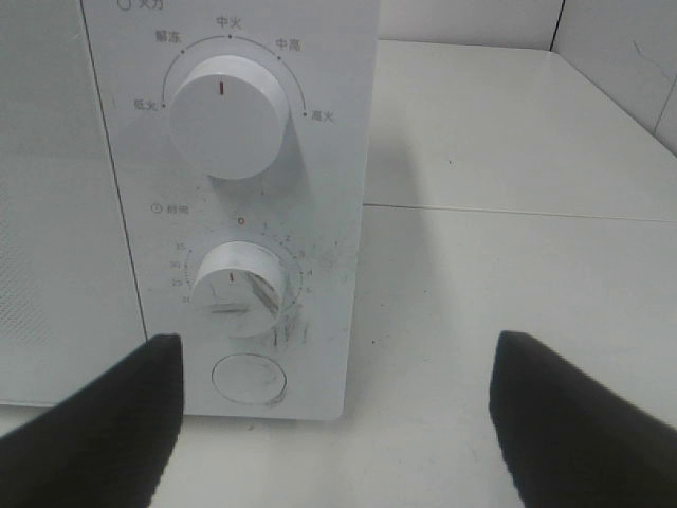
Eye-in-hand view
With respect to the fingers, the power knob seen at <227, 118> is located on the left.
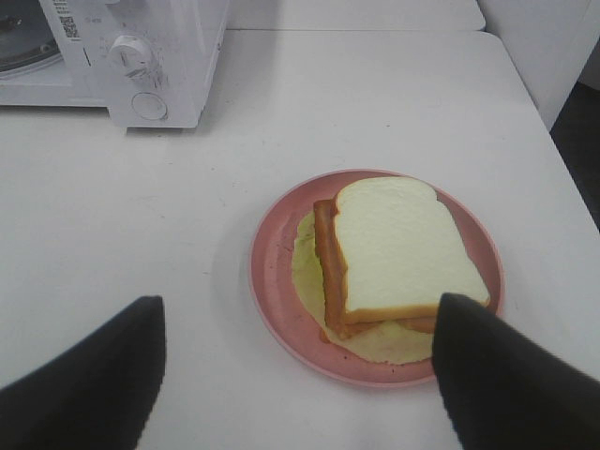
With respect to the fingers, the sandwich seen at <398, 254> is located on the right.
